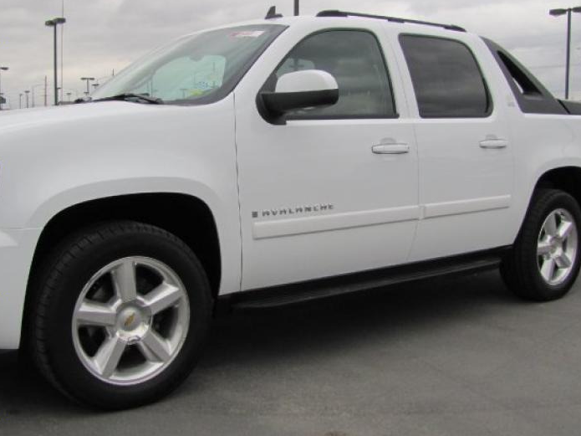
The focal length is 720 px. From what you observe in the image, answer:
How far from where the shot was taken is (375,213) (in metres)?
3.92

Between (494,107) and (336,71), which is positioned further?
(494,107)

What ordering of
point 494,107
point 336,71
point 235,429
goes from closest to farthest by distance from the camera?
1. point 235,429
2. point 336,71
3. point 494,107

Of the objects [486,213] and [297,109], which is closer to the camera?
[297,109]

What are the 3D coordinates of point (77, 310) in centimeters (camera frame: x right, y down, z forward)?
(-89, 39, 299)

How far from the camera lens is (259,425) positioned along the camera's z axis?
3.11 metres

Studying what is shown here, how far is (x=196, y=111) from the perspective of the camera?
328 centimetres

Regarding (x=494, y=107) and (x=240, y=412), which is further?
(x=494, y=107)

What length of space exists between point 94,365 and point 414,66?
251cm

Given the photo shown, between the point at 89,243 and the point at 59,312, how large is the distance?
1.00 ft

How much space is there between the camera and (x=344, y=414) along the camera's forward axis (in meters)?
3.24

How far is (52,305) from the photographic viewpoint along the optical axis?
9.47 ft

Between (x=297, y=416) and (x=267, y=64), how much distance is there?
1687 mm

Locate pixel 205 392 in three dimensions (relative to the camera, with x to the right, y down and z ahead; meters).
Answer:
(-0.41, 0.83, 3.47)

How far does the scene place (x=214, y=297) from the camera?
11.8 ft

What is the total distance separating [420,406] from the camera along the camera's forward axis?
336cm

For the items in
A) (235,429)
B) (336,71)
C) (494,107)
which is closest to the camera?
(235,429)

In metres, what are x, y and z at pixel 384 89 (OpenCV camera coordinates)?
(0.54, -0.73, 4.12)

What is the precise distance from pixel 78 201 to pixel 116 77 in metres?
1.70

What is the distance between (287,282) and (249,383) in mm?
534

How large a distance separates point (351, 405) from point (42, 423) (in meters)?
1.37

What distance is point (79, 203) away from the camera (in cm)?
299

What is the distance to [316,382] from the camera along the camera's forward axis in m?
3.63
